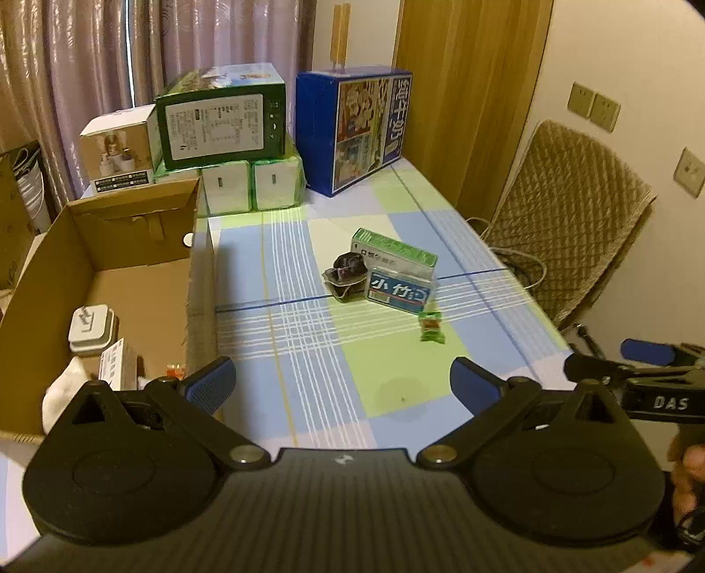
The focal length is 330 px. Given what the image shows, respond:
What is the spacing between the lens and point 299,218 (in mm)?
558

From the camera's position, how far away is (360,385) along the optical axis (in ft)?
1.125

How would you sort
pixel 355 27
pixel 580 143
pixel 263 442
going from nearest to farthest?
pixel 263 442 < pixel 580 143 < pixel 355 27

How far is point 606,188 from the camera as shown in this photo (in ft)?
1.984

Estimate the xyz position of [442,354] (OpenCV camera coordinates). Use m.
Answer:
(0.120, 0.091, 0.380)

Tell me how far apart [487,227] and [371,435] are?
3.310ft

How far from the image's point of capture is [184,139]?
43.5cm

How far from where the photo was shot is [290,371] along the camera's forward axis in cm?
34.8

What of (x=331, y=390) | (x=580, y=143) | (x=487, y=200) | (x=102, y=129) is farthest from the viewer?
(x=487, y=200)

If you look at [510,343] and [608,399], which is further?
[510,343]

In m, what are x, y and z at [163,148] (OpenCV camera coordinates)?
(-0.286, -0.207, 0.433)

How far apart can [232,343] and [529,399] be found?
345mm

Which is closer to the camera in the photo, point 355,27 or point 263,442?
point 263,442

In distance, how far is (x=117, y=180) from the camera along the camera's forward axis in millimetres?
462

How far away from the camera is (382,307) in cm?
42.9

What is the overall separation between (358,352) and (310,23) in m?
1.447

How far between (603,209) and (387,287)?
661 mm

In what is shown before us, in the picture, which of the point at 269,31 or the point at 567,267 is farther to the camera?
the point at 269,31

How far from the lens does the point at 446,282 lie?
47.4cm

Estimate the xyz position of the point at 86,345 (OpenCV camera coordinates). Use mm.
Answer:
(-310, 80, 300)

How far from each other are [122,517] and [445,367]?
0.373 m

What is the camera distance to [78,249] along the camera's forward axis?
1.181ft

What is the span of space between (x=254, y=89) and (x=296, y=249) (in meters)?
0.257
